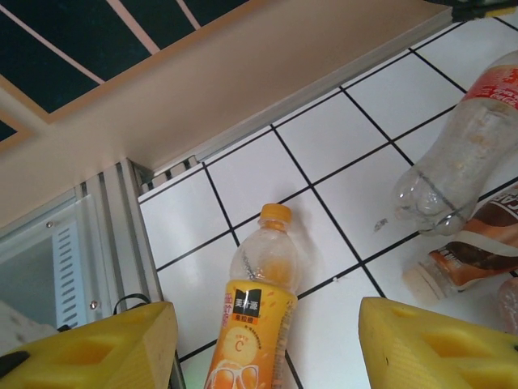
If pixels are streamed from the bottom row upward, does the orange juice bottle @ (x=252, y=325) arrive after the brown-labelled bottle @ (x=473, y=259)? no
If the orange juice bottle @ (x=252, y=325) is handed over to where the brown-labelled bottle @ (x=473, y=259) sits, which way does it travel in the image, left or right? right
To slide the orange juice bottle @ (x=252, y=325) toward the brown-labelled bottle @ (x=473, y=259), which way do I push it, right or left, from the camera's view? right
